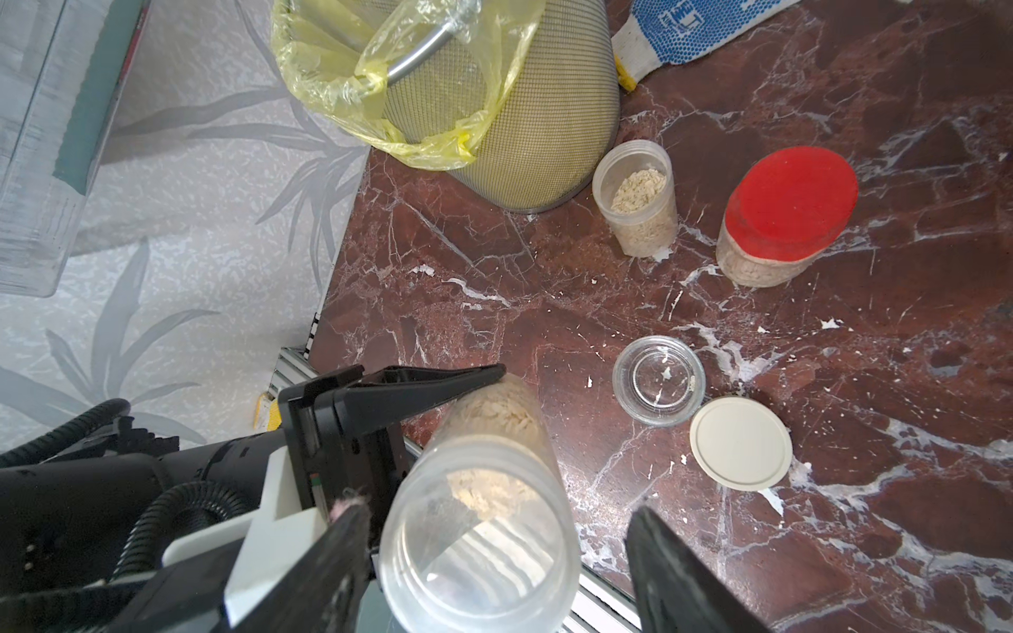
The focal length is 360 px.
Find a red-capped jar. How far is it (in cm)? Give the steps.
Position in the image: (789, 203)
Edge pixels: (744, 176), (820, 252)
Span in the image = √((820 - 744)² + (252 - 176)²) = 107 px
Actual span ≈ 7.1 cm
Depth = focal length × actual span / span in the image = 360 × 7.1 / 107 = 23.9 cm
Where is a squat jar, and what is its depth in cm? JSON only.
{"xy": [658, 381], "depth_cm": 38.7}
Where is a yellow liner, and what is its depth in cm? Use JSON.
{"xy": [494, 109], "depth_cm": 26.8}
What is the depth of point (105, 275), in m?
0.496
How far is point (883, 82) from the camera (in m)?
0.324
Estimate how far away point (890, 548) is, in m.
0.290
